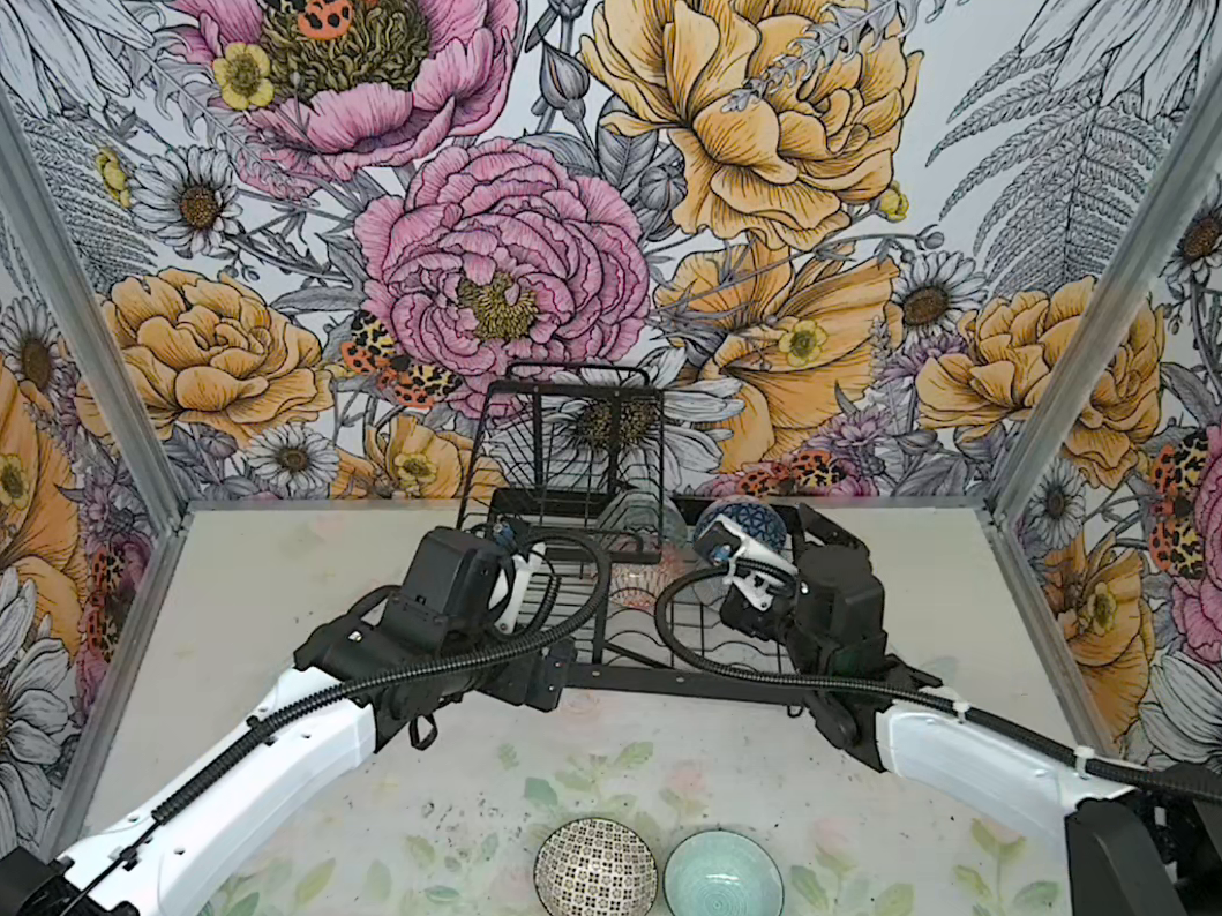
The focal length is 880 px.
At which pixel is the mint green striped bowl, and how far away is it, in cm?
(722, 886), 87.9 cm
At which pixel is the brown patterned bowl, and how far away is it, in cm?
(594, 875), 89.0 cm
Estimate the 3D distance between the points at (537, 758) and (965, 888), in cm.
46.3
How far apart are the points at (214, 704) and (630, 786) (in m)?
0.500
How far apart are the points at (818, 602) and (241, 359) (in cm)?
78.3
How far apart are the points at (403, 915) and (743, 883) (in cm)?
33.9
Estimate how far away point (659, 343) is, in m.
1.081
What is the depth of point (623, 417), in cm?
116.4
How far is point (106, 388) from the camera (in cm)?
108.7
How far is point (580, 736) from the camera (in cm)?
100.8
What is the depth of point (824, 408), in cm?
116.0
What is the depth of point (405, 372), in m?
1.113
